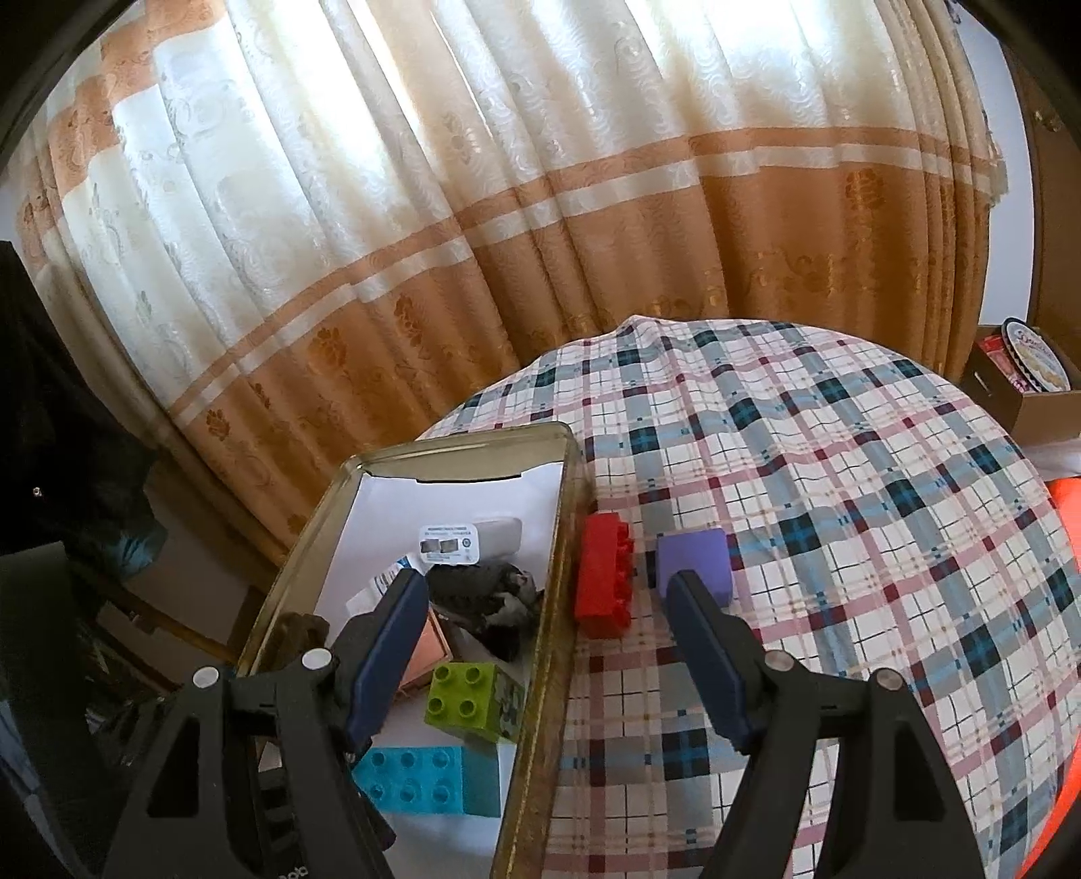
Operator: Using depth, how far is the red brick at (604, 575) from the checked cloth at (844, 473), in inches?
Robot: Just about 6.6 in.
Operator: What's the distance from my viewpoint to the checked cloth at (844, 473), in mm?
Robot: The depth is 214 mm.
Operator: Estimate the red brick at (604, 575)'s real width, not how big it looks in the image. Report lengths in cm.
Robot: About 2.7 cm across.
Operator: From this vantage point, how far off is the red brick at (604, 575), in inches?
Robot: About 7.9 in from the camera.
